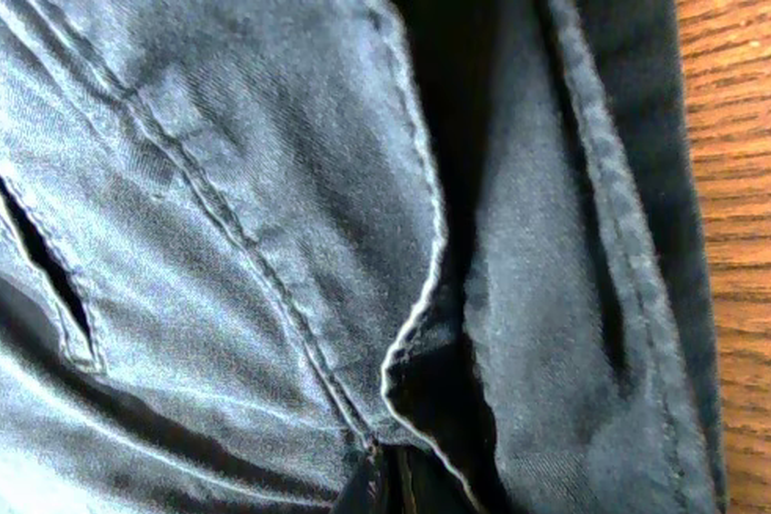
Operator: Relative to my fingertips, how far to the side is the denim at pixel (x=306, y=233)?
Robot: left 0.018 metres
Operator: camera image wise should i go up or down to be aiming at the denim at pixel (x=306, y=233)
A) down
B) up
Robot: B
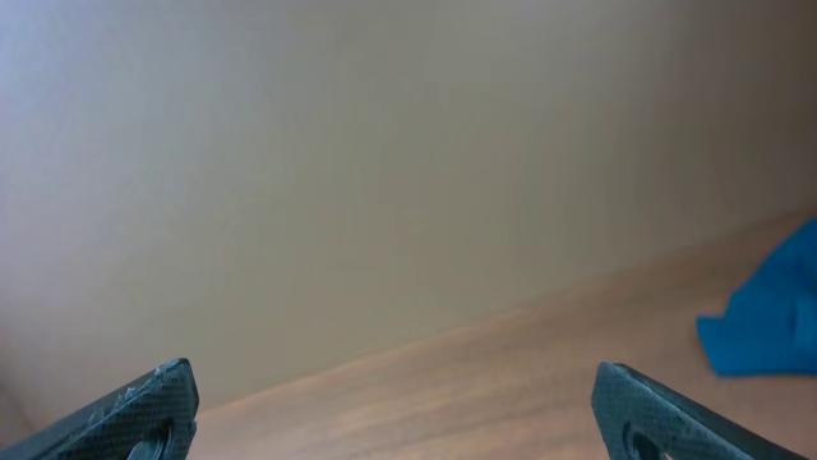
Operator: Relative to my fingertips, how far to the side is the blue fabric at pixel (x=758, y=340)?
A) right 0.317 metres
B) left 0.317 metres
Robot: A
